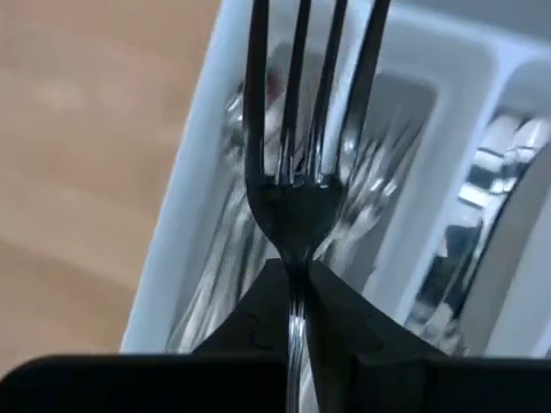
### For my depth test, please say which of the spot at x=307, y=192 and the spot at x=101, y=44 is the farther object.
The spot at x=101, y=44 is further.

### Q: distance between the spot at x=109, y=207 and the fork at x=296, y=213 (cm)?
Around 16.6 cm, point to point.

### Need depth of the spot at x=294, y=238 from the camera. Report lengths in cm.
It's 10.2 cm away.

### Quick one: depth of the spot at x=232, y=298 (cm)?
Its depth is about 20.7 cm.

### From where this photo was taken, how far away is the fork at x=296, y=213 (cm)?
Roughly 10.3 cm.

